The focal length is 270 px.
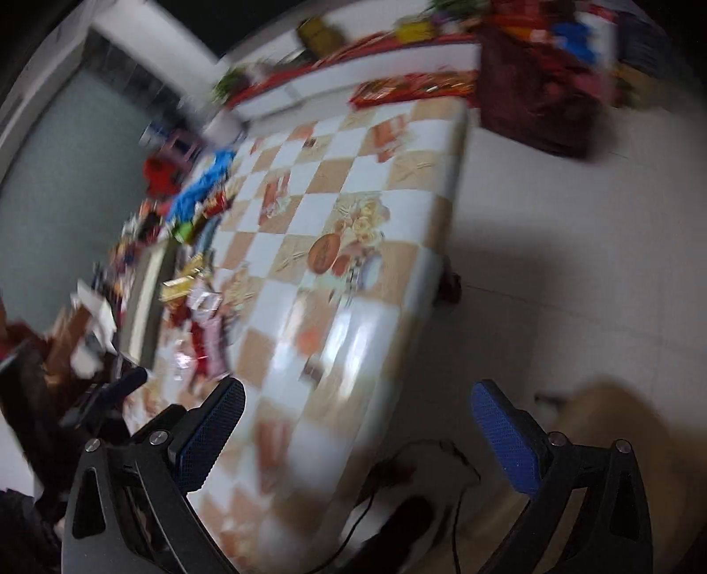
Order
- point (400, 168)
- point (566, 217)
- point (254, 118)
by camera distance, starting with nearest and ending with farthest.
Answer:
point (400, 168) → point (566, 217) → point (254, 118)

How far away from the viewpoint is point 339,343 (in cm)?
26.5

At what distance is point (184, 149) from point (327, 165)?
327.9 centimetres

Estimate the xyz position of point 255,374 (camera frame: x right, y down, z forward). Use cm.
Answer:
(-12.2, 9.0, 30.5)

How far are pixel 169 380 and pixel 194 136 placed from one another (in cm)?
321.2

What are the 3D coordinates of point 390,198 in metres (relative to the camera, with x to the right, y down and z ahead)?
(0.038, -0.114, 0.287)

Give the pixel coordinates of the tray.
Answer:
(148,305)

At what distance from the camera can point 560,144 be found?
63.3cm

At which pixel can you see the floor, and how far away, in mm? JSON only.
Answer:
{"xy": [553, 247], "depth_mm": 636}

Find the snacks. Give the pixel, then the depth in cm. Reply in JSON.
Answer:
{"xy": [199, 309], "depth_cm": 38.6}

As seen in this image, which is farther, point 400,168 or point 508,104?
point 508,104

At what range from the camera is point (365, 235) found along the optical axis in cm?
28.9

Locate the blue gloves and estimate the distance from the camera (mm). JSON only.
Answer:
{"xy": [203, 190], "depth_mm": 511}

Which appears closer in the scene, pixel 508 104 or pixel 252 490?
pixel 252 490

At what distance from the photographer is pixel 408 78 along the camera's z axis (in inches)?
41.62

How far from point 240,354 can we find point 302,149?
1.115ft

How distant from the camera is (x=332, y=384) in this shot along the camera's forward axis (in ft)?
0.835

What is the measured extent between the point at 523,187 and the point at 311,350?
867 mm

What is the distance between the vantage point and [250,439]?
0.280 meters

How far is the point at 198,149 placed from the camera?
97.36 inches

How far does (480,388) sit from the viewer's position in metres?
0.107
